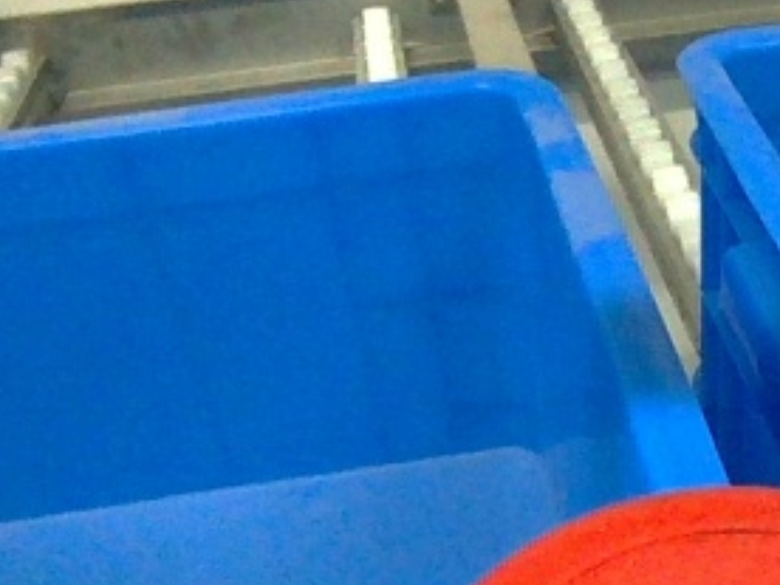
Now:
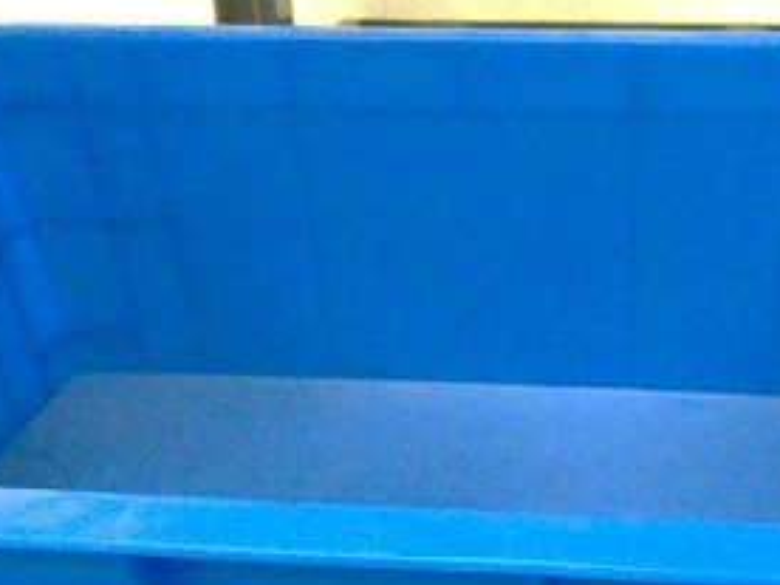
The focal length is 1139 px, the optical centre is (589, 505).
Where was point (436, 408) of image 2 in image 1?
[20, 554]
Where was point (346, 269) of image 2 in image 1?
out of view
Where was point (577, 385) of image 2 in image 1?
[179, 493]
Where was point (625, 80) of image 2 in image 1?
[119, 178]
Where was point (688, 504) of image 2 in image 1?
out of view
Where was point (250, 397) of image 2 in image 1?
out of view
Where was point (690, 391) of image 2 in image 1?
[304, 475]
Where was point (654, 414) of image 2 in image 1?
[264, 513]
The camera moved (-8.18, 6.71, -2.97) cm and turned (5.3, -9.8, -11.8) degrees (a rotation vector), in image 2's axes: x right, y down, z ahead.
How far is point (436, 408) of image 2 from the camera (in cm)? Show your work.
Match in image 1: (20, 554)
Lens distortion: small
With the camera's turn undone = (20, 554) rotated by (-5.3, 9.8, 11.8) degrees = (235, 562)
Shift in x = 235 − 436 = -201 px
Pixels from centre = 235 − 589 = -354 px
Depth = (focal length × move right − pixels from centre × move ahead) / shift = (1139 × (-8.18) − (-354) × (-2.97)) / (-201) = (-9317.02 − 1051.38) / (-201) = -10368.4 / (-201) = 51.6 cm
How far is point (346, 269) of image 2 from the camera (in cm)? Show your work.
Match in image 1: out of view, so can't triangulate
Depth ≈ 49.4 cm
